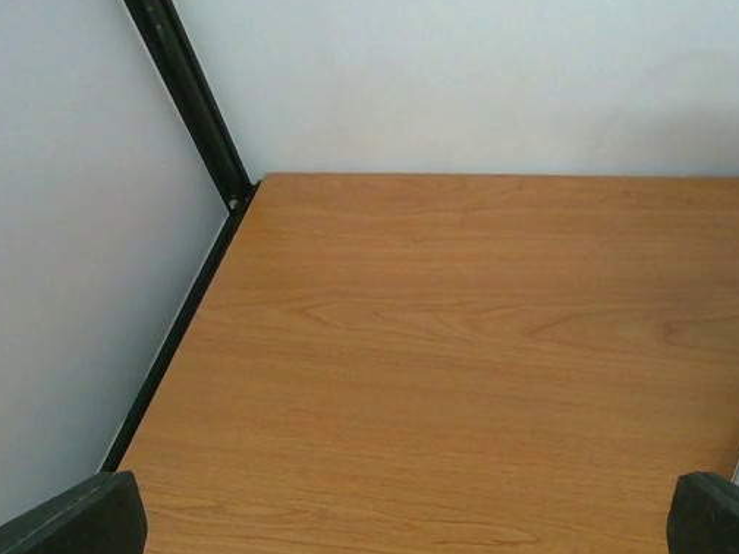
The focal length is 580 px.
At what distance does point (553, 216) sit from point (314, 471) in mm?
331

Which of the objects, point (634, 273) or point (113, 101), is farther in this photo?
point (113, 101)

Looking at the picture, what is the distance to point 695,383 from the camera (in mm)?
415

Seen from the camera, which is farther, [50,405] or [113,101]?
[113,101]

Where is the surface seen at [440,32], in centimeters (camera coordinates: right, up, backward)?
(6.4, 21.9, -52.0)

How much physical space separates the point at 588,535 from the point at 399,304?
0.798 ft

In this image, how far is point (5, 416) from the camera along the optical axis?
42.7cm

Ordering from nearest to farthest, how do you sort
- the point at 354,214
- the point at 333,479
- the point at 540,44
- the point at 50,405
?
the point at 333,479 < the point at 50,405 < the point at 540,44 < the point at 354,214

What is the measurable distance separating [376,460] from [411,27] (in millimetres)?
376

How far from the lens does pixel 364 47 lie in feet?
1.793

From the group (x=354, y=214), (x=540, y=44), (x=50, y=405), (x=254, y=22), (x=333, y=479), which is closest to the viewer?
(x=333, y=479)

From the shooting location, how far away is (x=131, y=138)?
55.2 cm

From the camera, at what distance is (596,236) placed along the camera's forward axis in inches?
20.90

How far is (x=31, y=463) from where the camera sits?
1.475 feet

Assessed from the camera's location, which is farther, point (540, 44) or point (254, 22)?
point (254, 22)

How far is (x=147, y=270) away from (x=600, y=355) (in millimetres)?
430

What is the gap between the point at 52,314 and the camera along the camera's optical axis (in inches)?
18.39

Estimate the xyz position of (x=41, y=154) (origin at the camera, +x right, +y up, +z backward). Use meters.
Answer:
(-0.251, 0.094, -0.456)

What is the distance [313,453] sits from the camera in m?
0.432

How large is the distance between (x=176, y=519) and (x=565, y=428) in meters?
0.291

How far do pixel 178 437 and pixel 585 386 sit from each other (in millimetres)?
325

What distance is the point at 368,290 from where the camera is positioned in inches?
21.01

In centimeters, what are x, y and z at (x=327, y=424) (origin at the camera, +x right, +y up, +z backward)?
(-3.2, -11.5, -44.7)
